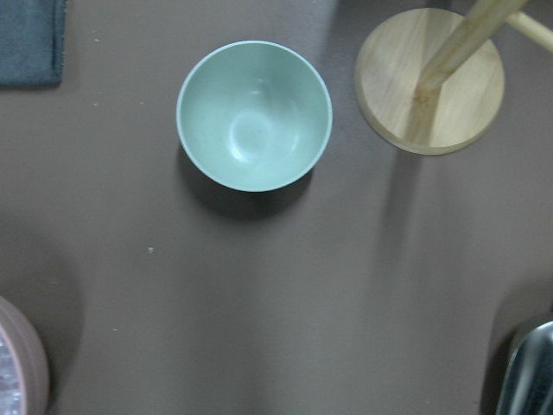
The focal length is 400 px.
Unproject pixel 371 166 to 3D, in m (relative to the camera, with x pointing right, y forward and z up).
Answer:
(0.093, 0.398, 0.040)

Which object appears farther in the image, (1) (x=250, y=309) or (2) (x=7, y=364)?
(1) (x=250, y=309)

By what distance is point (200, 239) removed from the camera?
0.39 metres

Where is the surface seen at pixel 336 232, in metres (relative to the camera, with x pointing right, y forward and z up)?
(0.058, 0.392, -0.025)

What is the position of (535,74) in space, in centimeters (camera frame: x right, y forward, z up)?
(26.4, 40.8, 13.5)

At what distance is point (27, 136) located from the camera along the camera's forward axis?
0.40 m

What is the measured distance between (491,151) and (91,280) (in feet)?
1.36

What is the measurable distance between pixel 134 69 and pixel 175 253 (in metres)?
0.19

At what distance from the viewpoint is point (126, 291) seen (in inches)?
15.18

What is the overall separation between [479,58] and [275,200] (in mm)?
248

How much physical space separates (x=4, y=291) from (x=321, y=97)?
35.3 cm

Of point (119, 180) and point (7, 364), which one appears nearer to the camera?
point (7, 364)

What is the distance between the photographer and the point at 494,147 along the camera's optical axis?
0.40m

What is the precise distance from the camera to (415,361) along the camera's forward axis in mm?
380

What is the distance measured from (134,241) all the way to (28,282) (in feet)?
0.36

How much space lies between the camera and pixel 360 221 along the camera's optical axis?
0.39 m

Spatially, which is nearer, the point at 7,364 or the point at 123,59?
the point at 7,364

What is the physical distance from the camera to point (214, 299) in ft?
1.26

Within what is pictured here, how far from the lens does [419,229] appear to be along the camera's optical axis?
1.286 feet

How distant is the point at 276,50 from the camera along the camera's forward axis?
35.7cm

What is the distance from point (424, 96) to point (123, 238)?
0.33 meters
